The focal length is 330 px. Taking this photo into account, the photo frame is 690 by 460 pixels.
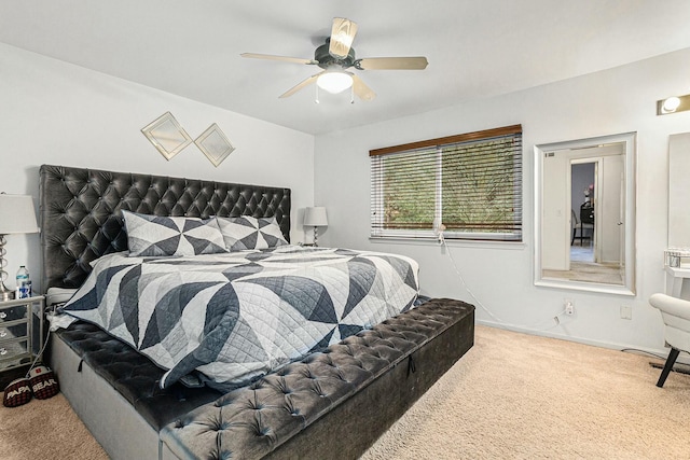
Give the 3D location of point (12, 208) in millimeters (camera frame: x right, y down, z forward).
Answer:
(-2221, -144, 2199)

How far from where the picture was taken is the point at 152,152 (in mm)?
3248

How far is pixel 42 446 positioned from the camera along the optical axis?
5.28 feet

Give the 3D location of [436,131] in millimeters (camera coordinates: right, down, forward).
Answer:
(1050, -1131, 3797)

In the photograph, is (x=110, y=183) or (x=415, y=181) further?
(x=415, y=181)

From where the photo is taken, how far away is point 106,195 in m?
2.85

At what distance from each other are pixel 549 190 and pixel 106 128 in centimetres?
414

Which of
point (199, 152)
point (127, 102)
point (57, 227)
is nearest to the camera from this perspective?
point (57, 227)

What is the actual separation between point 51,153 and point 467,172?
3.82 m

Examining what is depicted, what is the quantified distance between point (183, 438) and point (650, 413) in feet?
8.01

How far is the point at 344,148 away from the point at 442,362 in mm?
3257

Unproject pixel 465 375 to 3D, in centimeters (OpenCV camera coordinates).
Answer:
(85, 103, 233)

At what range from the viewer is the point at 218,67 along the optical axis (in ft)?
9.08

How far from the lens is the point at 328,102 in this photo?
3.60m

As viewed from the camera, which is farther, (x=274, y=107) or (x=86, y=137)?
(x=274, y=107)

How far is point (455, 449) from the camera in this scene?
62.5 inches

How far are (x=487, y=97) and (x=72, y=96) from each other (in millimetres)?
3807

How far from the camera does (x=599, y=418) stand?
1.83m

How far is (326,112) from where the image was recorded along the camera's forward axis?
3.90 meters

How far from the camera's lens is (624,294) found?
9.08 feet

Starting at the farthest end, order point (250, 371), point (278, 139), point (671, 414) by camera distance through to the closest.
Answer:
point (278, 139) > point (671, 414) > point (250, 371)

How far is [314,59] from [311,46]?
0.09m

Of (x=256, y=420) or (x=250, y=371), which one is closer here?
(x=256, y=420)
